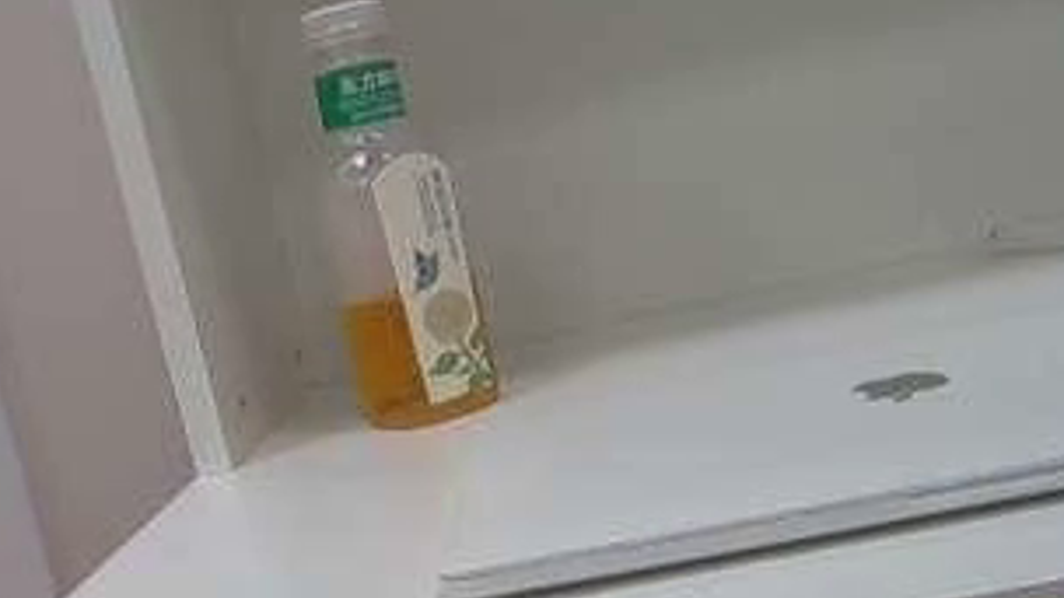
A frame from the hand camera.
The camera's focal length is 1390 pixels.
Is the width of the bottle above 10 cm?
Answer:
No
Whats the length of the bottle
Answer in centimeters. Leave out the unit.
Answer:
19.4
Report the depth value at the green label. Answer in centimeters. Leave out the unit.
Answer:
63.3
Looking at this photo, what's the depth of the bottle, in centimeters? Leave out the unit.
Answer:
63.8
